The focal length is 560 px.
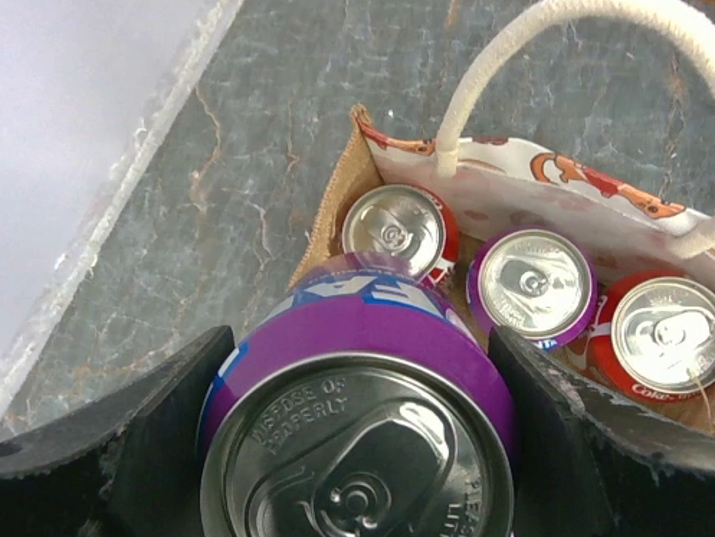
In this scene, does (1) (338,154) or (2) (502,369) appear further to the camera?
(1) (338,154)

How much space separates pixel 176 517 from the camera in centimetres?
9.7

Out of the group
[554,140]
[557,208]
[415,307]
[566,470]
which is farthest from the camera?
[554,140]

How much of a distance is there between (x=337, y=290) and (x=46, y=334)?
418 millimetres

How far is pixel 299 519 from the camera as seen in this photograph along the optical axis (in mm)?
95

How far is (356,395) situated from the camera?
0.092 m

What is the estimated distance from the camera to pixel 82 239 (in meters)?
0.438

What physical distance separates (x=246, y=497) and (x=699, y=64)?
15.7 centimetres

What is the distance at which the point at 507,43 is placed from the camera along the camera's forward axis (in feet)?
0.617

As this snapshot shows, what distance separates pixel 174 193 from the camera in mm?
448

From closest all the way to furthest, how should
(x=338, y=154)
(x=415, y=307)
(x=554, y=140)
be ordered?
(x=415, y=307) → (x=554, y=140) → (x=338, y=154)

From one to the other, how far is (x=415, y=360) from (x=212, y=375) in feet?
0.157

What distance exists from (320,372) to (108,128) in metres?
0.381

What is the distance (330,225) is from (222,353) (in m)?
0.153

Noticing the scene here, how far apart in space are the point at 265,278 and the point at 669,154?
29.8 cm

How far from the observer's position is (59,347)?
0.450 m

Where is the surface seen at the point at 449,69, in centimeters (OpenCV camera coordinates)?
(6.9, -14.9, 41.7)

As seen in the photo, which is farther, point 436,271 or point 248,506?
point 436,271

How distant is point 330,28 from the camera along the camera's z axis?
44.1 centimetres

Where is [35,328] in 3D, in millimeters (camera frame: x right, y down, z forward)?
(-251, 47, 439)

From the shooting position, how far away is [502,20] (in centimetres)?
41.3

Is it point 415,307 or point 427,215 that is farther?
point 427,215

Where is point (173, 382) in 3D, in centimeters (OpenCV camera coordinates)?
(-3.3, 2.0, 10.2)
